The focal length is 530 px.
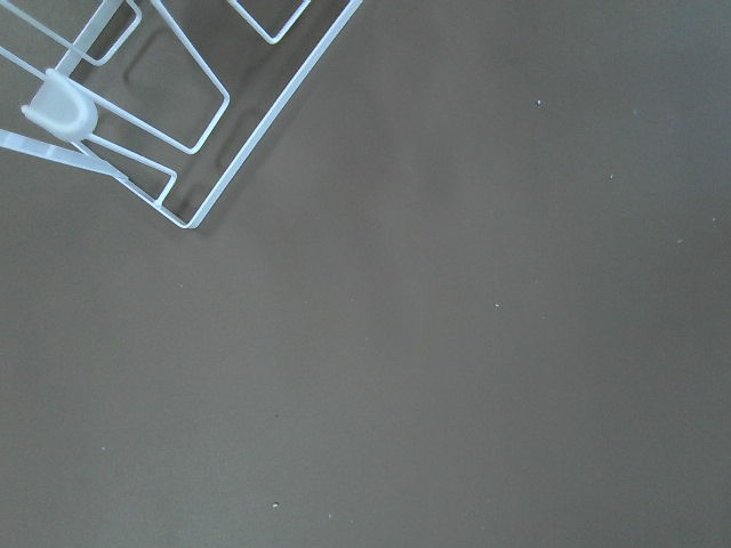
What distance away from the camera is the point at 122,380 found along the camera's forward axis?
37.0 centimetres

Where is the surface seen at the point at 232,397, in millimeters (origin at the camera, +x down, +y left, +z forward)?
(83, 92, 366)

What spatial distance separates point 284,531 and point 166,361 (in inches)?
5.66

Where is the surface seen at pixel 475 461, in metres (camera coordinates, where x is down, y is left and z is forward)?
(0.125, -0.074, 0.358)

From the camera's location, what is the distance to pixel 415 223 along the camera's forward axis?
35.4 centimetres

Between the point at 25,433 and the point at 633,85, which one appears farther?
the point at 25,433

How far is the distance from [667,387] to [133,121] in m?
0.399

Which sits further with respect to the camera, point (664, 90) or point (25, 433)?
point (25, 433)

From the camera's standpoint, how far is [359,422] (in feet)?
1.186

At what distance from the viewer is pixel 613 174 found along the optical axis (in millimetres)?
346

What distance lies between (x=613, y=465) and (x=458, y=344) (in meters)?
0.131

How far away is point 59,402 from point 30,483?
6.4 centimetres

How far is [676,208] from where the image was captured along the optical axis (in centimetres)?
34.4

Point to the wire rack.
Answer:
(173, 126)

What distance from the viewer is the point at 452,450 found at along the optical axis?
0.359 meters

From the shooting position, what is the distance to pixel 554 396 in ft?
1.159

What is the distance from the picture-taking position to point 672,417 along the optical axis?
349mm
